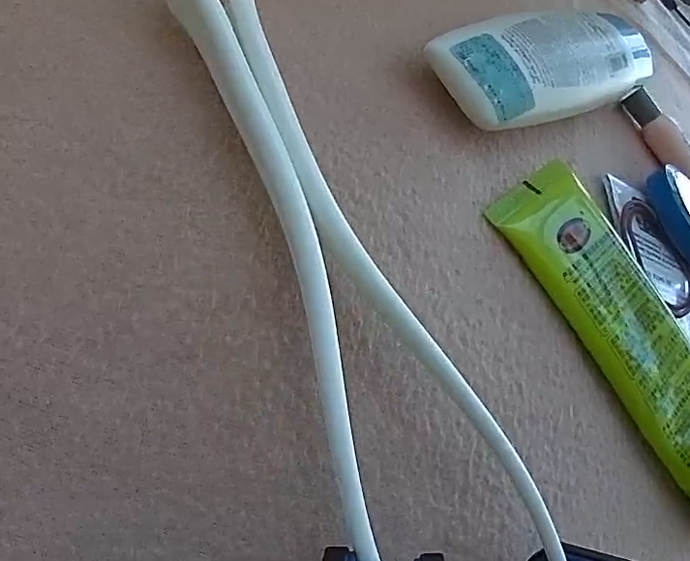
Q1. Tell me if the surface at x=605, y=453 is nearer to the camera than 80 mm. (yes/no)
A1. no

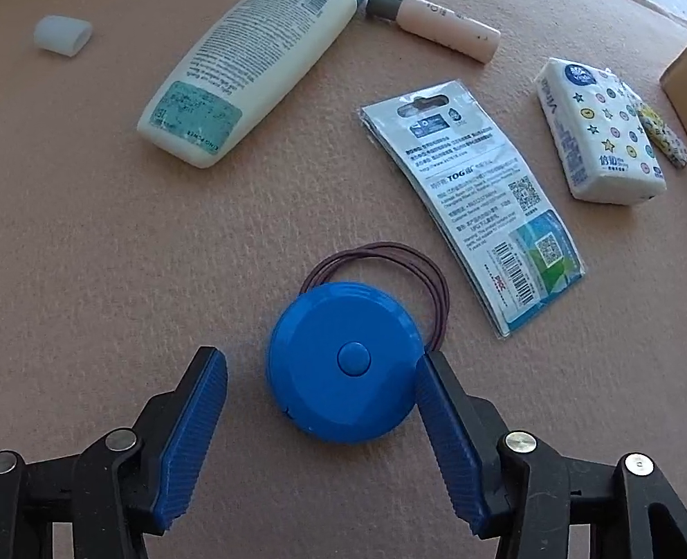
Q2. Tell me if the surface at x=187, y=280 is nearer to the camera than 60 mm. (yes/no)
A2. no

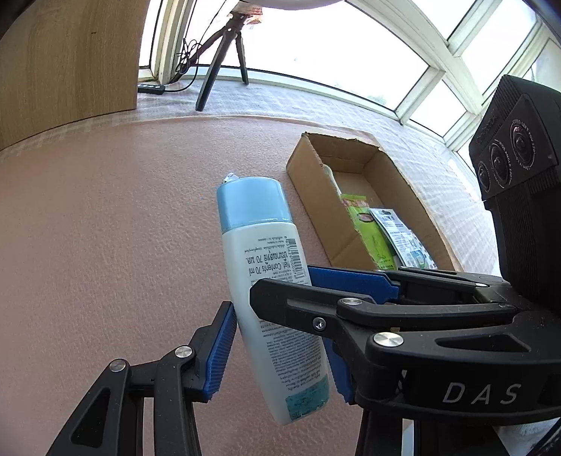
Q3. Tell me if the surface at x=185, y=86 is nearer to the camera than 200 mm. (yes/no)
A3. no

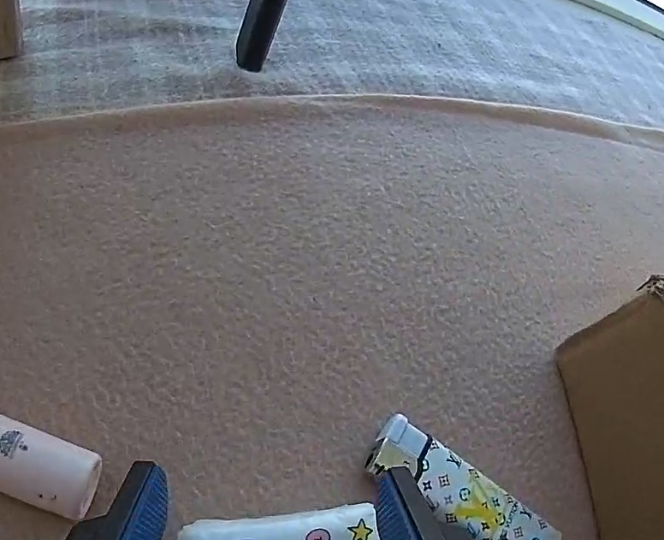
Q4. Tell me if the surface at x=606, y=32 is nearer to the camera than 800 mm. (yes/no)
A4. yes

